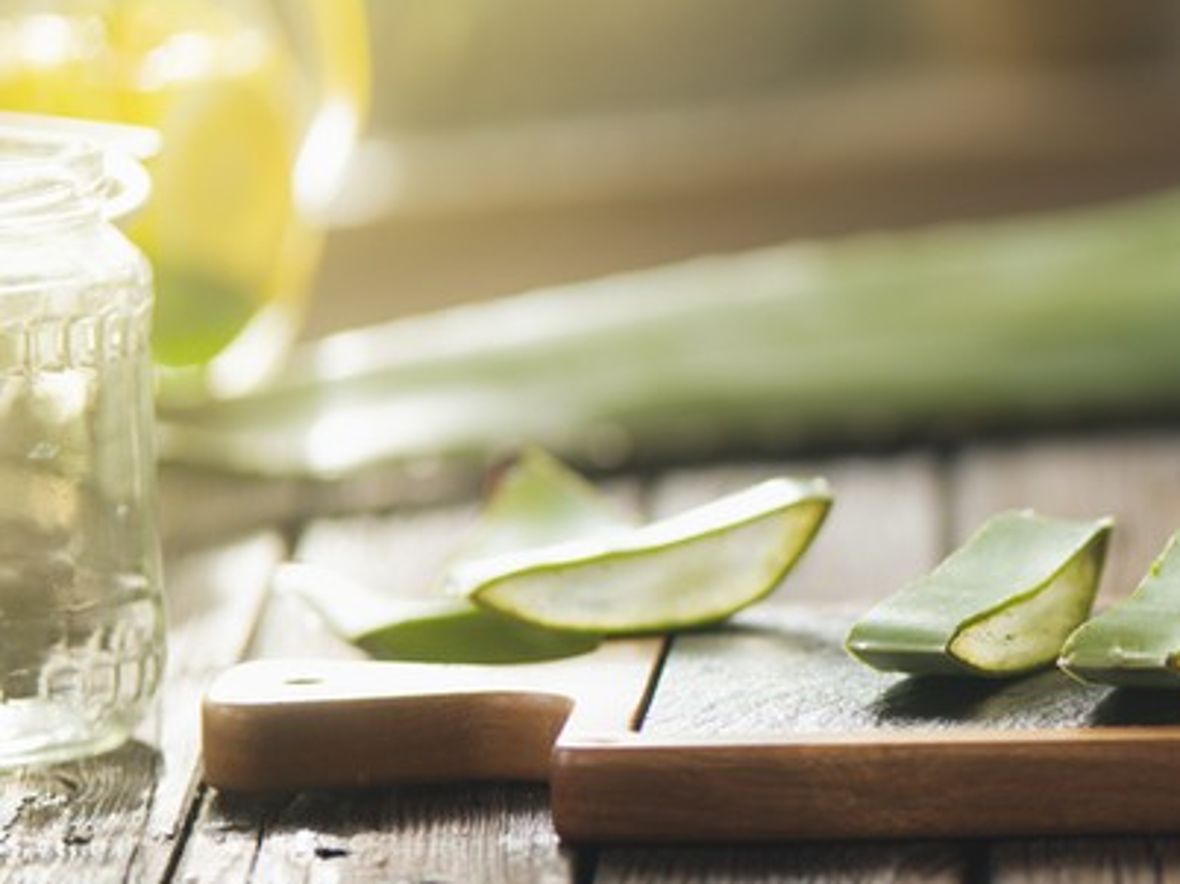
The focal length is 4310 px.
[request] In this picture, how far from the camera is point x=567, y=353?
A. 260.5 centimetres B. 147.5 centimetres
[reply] B
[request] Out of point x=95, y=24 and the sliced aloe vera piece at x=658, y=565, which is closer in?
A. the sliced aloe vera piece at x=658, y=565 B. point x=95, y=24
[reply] A
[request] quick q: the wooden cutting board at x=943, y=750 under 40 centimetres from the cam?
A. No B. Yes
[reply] A
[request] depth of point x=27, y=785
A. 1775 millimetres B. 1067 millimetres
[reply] B
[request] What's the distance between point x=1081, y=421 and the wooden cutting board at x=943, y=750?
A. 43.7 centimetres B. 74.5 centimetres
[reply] A
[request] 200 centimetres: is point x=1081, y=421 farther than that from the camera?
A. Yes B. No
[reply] B
